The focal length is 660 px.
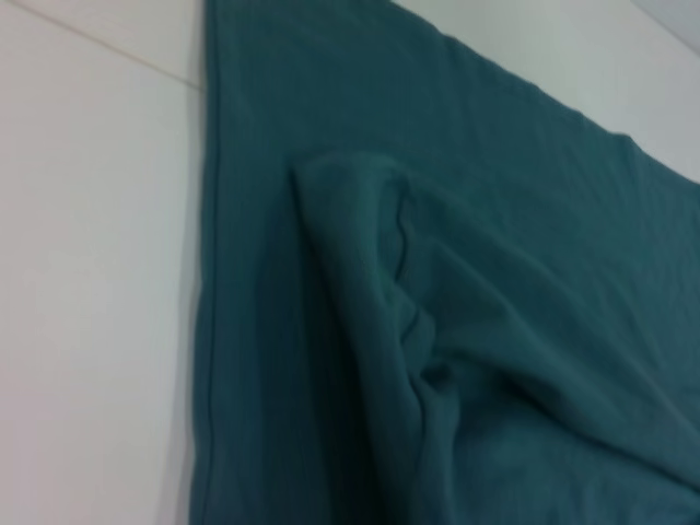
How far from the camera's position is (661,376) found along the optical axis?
0.39 meters

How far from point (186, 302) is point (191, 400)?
0.116 ft

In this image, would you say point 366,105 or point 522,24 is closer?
point 366,105

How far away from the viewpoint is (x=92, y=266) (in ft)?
0.70

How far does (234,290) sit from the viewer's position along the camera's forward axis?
0.23 m

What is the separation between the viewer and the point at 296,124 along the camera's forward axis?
31.5 centimetres

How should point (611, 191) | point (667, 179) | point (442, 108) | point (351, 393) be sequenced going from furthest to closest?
1. point (667, 179)
2. point (611, 191)
3. point (442, 108)
4. point (351, 393)

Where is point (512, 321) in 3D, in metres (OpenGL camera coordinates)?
(0.081, -0.026, -0.320)

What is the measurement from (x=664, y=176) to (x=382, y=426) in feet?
1.51

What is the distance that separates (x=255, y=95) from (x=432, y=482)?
18.5cm

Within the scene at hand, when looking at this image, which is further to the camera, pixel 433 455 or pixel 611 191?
pixel 611 191

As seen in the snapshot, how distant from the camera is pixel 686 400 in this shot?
0.39 metres

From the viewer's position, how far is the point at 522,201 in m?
0.41

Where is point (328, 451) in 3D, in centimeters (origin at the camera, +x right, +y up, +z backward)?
(-0.5, -6.2, -22.6)

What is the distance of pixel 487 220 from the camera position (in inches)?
14.66

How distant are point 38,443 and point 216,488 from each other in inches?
2.00

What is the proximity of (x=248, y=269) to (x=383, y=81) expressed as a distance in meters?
0.19

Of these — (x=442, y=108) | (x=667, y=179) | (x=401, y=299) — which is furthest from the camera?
(x=667, y=179)

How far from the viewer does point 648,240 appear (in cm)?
49.3

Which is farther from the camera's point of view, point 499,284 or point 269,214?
point 499,284

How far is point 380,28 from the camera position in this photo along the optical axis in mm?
420

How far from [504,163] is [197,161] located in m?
0.23

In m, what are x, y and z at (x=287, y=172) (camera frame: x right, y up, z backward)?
(-0.024, 0.042, -0.291)
